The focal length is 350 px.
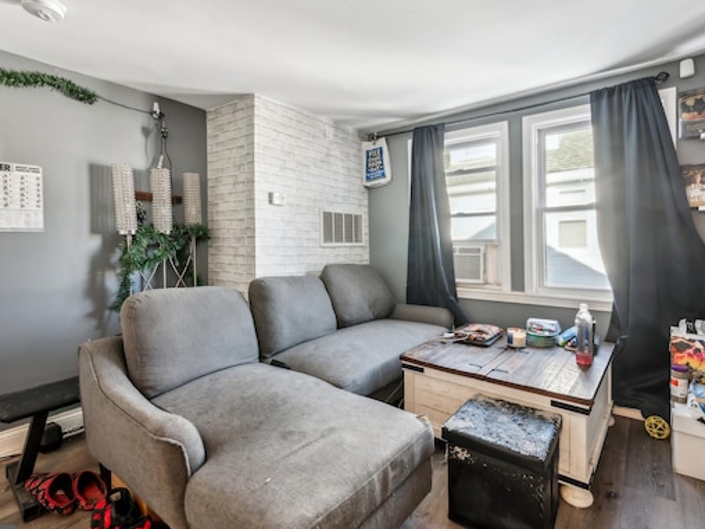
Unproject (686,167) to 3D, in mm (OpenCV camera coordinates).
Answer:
(2165, -631, 2182)

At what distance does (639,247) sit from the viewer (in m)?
2.29

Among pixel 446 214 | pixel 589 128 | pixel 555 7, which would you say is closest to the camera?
pixel 555 7

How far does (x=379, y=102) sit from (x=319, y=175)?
2.78 ft

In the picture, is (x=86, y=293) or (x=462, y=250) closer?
(x=86, y=293)

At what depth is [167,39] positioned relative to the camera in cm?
201

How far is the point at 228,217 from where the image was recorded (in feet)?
9.80

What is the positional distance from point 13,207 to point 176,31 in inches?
57.5

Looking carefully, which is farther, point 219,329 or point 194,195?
point 194,195

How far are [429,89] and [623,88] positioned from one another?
4.37 ft

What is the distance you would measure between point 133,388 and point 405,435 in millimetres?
1212

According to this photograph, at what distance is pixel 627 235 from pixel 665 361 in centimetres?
87

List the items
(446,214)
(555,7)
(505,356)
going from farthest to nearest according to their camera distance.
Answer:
(446,214) > (505,356) > (555,7)

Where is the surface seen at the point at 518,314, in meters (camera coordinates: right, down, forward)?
(1.40, 0.42, 2.91)

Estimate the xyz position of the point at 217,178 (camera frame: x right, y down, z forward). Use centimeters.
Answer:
(-116, -75, 305)

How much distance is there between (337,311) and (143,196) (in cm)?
175

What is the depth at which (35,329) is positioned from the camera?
2.30 m

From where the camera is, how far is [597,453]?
186 centimetres

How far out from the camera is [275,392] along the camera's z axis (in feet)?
5.50

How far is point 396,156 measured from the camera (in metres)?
3.58

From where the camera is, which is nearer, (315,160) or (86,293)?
(86,293)

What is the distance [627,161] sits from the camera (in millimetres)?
2319

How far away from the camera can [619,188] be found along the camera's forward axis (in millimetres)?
2384
